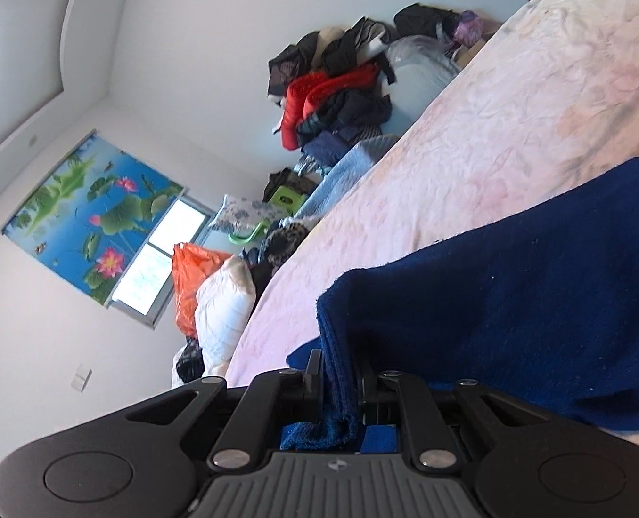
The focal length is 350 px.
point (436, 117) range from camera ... 0.48 m
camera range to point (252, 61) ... 2.29 m
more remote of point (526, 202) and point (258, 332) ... point (258, 332)
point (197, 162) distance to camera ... 3.01 m
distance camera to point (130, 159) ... 2.69 m
